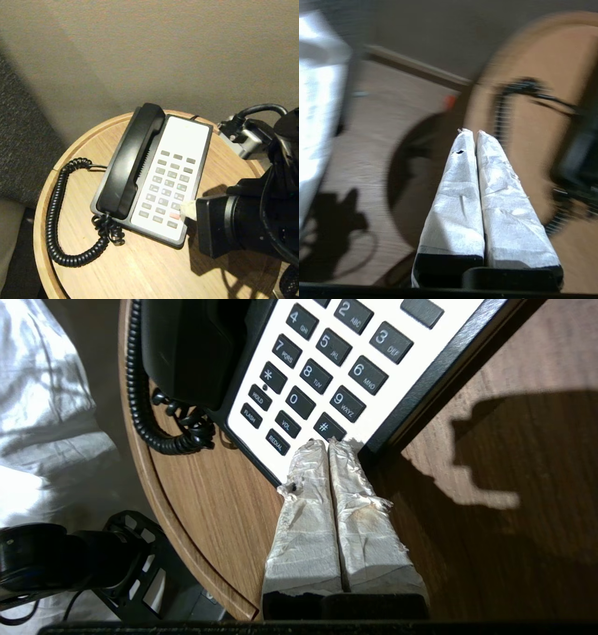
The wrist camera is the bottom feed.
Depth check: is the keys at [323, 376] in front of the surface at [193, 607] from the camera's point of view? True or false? True.
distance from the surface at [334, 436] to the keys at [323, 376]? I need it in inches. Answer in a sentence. A straight line from the surface at [334, 436] to the keys at [323, 376] would be 1.1 in long.
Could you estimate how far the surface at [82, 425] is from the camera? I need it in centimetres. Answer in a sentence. The distance from the camera to the surface at [82, 425] is 44.3 cm.
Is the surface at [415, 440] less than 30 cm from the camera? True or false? True.
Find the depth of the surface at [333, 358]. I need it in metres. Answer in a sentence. From the viewpoint of this photo, the surface at [333, 358] is 0.126 m away.
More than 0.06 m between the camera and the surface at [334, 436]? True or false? True.
